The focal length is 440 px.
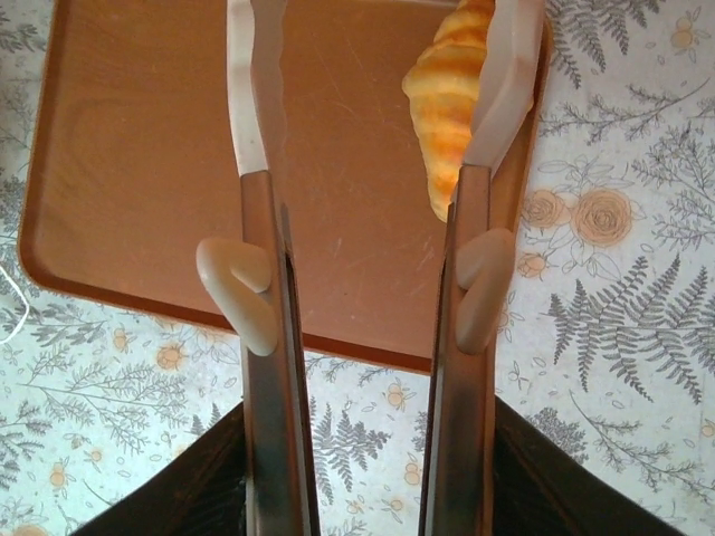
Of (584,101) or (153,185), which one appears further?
(153,185)

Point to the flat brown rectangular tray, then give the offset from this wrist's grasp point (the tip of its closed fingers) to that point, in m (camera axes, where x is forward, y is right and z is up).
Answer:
(146, 168), offset (0.245, -0.169, 0.114)

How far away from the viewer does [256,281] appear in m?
0.077

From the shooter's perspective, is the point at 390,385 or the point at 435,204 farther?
the point at 390,385

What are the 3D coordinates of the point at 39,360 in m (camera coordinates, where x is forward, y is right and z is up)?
(0.362, -0.269, -0.074)

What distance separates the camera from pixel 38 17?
0.358m

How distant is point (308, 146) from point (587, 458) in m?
0.297

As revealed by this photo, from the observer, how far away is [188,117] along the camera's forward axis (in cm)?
33.5

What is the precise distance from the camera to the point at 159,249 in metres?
0.341

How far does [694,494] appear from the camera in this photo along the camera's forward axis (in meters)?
0.291

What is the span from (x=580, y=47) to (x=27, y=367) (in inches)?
19.60

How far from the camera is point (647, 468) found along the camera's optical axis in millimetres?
295

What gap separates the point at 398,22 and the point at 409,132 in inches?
3.15

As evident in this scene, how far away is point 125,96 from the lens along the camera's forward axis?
34.3 centimetres

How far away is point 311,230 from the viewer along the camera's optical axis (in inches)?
12.67

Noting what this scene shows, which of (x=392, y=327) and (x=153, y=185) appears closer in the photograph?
(x=392, y=327)

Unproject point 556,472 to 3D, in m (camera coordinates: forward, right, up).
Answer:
(0.061, 0.028, -0.028)

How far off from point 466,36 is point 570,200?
129 millimetres
